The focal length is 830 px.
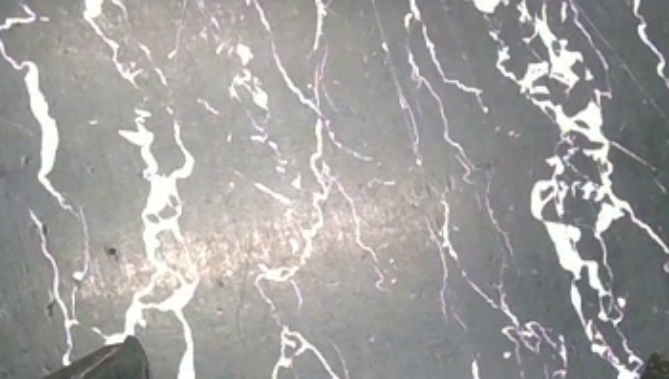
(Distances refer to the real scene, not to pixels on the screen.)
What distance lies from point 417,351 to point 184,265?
111 millimetres

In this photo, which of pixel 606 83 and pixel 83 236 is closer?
pixel 83 236

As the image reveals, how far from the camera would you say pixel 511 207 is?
407 millimetres

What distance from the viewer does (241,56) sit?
38.8cm

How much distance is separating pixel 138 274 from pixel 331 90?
4.86 inches

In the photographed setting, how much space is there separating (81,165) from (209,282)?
0.072 meters

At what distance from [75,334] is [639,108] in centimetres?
30.8

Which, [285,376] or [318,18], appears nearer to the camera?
[285,376]

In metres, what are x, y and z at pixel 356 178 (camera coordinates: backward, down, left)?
(-0.388, -0.004, -0.011)

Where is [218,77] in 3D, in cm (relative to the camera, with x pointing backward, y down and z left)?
(-38.3, -5.0, 5.1)

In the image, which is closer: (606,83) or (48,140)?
(48,140)

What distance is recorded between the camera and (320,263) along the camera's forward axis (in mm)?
373

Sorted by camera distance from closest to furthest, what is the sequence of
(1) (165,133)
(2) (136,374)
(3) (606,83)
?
1. (2) (136,374)
2. (1) (165,133)
3. (3) (606,83)

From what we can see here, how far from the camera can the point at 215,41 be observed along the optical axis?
38.6 cm

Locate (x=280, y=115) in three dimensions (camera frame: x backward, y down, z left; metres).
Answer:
(-0.386, -0.033, 0.024)

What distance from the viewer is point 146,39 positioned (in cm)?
37.8

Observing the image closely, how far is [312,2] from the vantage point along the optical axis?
40.5 cm

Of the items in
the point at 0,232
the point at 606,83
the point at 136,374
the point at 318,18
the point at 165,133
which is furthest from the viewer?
the point at 606,83

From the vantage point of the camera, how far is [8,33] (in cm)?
36.2

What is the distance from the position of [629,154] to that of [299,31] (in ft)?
0.610

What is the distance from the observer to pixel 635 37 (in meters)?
0.455

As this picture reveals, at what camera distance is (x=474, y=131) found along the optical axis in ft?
1.352

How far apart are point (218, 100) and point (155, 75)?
2.9cm
